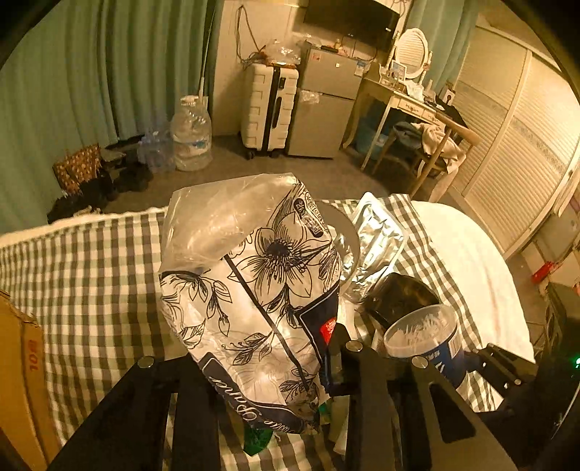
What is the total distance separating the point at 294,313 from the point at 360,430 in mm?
44

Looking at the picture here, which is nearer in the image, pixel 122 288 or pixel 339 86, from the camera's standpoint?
pixel 122 288

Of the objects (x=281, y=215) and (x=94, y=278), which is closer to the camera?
(x=281, y=215)

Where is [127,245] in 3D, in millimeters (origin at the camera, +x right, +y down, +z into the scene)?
(-144, -3, 174)

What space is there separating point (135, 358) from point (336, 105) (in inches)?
57.61

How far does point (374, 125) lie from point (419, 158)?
18.40 inches

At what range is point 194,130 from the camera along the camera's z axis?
38.15 inches

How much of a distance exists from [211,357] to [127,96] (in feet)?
5.938

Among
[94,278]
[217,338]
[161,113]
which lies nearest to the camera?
[217,338]

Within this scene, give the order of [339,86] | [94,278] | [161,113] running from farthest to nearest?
[161,113] → [339,86] → [94,278]

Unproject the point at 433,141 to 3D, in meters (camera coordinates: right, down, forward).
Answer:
(0.875, -0.616, 0.960)

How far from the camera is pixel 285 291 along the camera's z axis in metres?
0.072

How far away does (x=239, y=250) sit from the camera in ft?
0.231

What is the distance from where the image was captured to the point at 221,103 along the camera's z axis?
4.252 ft

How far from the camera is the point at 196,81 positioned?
1.134 metres

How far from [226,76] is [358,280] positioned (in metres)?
1.583

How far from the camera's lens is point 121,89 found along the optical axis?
0.947 metres

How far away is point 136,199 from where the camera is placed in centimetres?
95.7

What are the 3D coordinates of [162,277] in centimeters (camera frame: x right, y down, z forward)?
(-3.9, 1.0, 6.6)

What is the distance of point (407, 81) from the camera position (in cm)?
114.8

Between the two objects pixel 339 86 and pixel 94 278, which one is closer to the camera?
pixel 94 278

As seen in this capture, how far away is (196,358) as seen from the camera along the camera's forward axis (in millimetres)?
61

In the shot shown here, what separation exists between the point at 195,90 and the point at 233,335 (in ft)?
5.548
